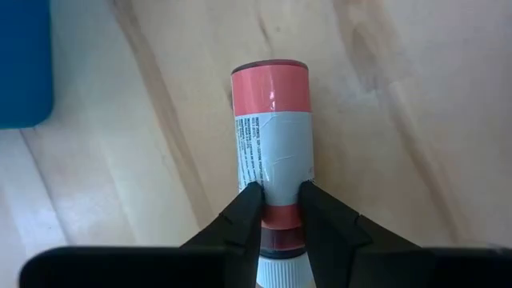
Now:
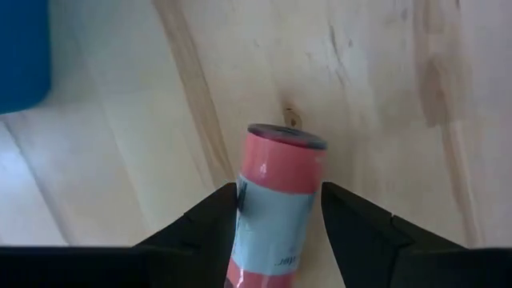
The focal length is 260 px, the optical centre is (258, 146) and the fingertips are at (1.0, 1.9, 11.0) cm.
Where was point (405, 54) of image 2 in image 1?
[329, 26]
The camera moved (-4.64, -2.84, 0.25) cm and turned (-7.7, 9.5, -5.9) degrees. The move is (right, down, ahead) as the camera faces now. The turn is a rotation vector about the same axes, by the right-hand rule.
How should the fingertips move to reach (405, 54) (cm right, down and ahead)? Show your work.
Same point in image 1: (329, 26)
Lens distortion: small
With the camera's turn undone = (329, 26) rotated by (7.7, -9.5, 5.9) degrees = (302, -8)
Parallax in x = 302 − 405 = -103 px
Pixels from centre = 302 − 258 = 44 px
Depth = (focal length × move right − pixels from centre × move ahead) / parallax = (260 × (-4.64) − 44 × 0.25) / (-103) = (-1206.4 − 11) / (-103) = -1217.4 / (-103) = 11.8 cm
Right of the camera = (x − centre x) × depth / focal length = (405 − 258) × 11.8 / 260 = 6.7 cm
Down from the camera = (y − centre y) × depth / focal length = (54 − 146) × 11.8 / 260 = -4.2 cm
Offset = (right, down, depth) − fingertips = (6.7, -4.2, 11.8) − (1.0, 1.9, 11.0) = (5.7, -6.1, 0.8) cm
Is that point where the fingertips would close? no
